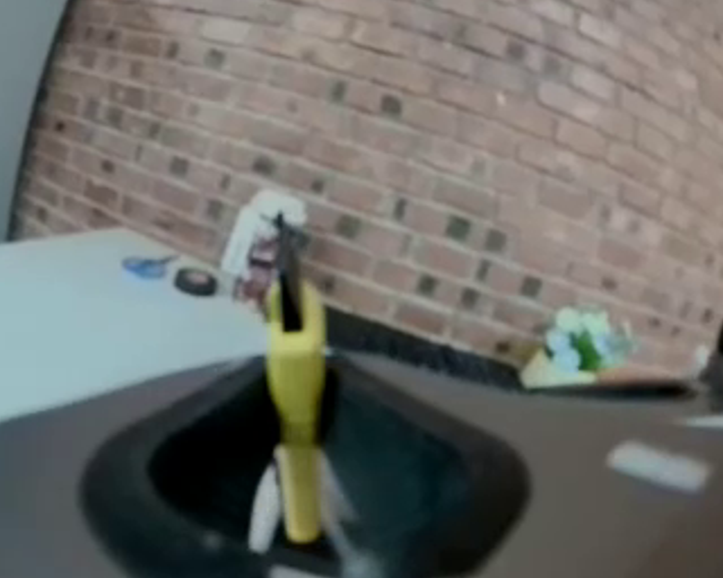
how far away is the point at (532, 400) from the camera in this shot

Roughly 75 millimetres from the viewpoint.

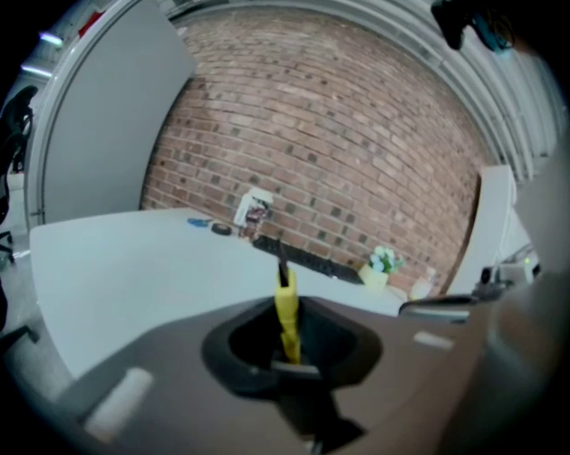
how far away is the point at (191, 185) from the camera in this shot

Roughly 549 millimetres from the viewpoint.

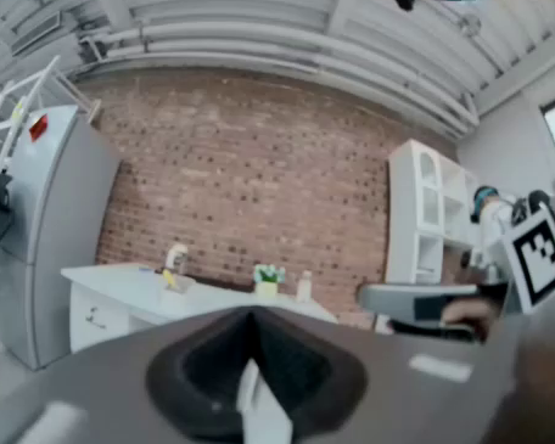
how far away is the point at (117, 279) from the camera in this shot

Roughly 600 millimetres from the viewpoint.

